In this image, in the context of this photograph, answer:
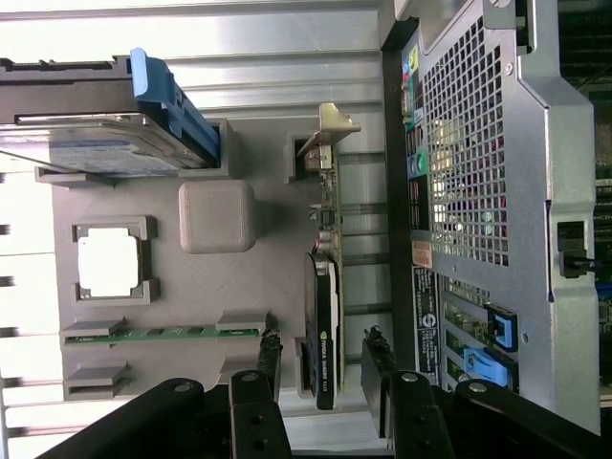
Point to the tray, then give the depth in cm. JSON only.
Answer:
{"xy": [191, 286], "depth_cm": 28.9}

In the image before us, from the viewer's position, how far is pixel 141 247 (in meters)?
0.275

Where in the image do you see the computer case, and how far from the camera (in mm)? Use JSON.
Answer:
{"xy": [478, 143], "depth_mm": 174}

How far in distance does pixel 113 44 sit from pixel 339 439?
0.358 metres

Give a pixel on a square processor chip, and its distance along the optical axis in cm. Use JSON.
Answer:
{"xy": [106, 265], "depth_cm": 26.9}

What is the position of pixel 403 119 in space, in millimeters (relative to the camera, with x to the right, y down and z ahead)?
(71, -84, 274)

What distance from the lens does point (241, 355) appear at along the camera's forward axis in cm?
28.9

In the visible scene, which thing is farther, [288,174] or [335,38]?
[335,38]

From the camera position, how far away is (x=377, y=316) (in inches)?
11.77

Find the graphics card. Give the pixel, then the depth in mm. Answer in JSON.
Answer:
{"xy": [326, 286], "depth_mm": 214}

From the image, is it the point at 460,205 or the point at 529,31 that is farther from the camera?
the point at 460,205

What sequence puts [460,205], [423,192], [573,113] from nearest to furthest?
[573,113] < [460,205] < [423,192]

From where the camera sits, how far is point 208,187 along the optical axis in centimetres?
14.8

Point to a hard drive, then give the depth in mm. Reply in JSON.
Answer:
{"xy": [87, 143], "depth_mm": 170}

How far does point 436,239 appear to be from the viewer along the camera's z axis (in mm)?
233

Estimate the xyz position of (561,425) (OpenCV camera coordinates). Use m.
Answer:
(0.058, 0.043, 0.084)

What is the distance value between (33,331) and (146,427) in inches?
10.82

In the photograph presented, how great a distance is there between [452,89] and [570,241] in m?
0.106

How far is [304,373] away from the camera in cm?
26.1

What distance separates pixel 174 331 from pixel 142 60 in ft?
0.665

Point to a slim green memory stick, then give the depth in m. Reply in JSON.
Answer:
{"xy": [163, 334], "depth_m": 0.270}

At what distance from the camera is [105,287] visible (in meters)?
0.270

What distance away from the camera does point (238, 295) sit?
29.1 cm
